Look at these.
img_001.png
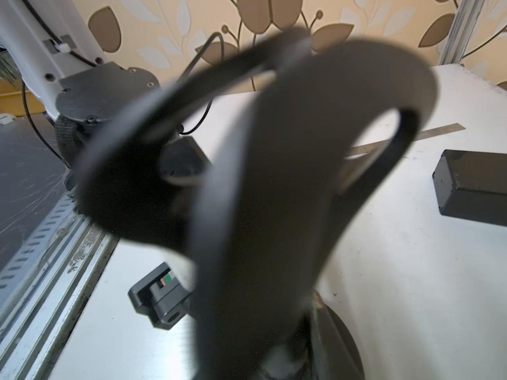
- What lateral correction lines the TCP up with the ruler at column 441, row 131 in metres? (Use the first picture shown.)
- right: 0.286 m
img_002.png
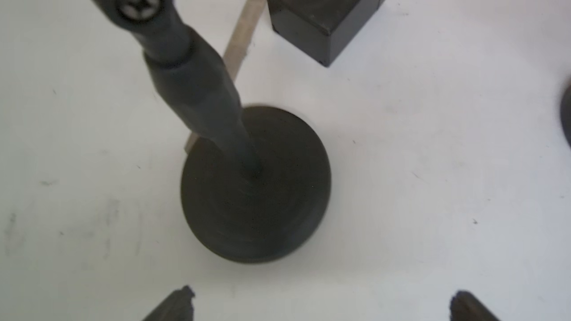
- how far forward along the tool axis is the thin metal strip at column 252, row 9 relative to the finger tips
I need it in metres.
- approximately 0.261 m
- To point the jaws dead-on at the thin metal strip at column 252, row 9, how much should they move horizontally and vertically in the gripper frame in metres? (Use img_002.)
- left: 0.070 m and up: 0.060 m
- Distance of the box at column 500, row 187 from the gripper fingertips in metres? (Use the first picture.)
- approximately 0.277 m
